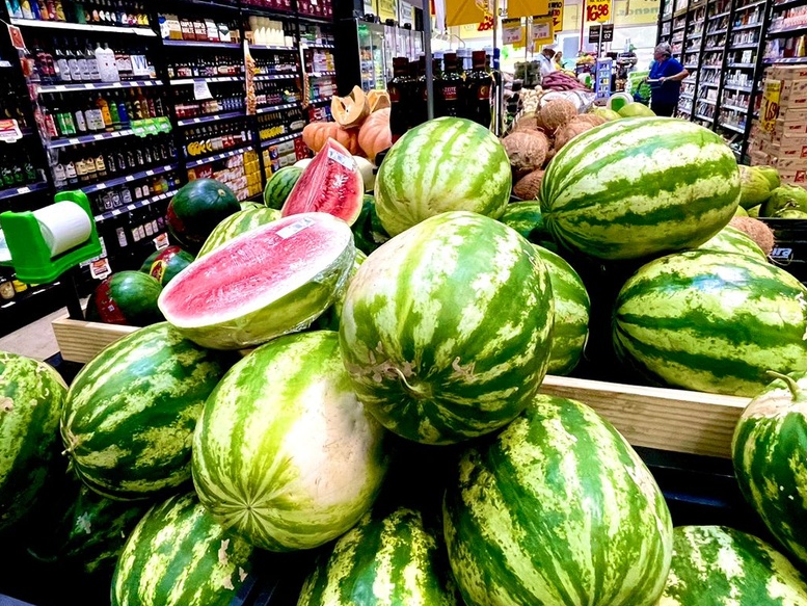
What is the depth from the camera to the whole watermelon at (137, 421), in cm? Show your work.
Edge pixels: (168, 324), (104, 494)
Actual size parallel to the image plane ≈ 29.9 cm
Size in the image = √((168 - 104)² + (494 - 324)²) = 182 px
Focal length ≈ 510 px
Depth = focal length · actual size / size in the image = 510 · 29.9 / 182 = 83.8 cm
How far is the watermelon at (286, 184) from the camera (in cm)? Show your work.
Edge pixels: (304, 159), (274, 209)
Actual size parallel to the image plane ≈ 21.6 cm
Size in the image = √((304 - 274)² + (209 - 159)²) = 58 px
Depth = focal length · actual size / size in the image = 510 · 21.6 / 58 = 189.9 cm
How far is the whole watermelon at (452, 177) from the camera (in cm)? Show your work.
Edge pixels: (375, 178), (512, 178)
Actual size parallel to the image plane ≈ 31.9 cm
Size in the image = 512 - 375 = 137 px
Depth = focal length · actual size / size in the image = 510 · 31.9 / 137 = 118.8 cm
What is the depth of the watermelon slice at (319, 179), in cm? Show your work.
Edge pixels: (333, 139), (334, 216)
Actual size parallel to the image plane ≈ 21.5 cm
Size in the image = √((334 - 333)² + (216 - 139)²) = 77 px
Depth = focal length · actual size / size in the image = 510 · 21.5 / 77 = 142.4 cm
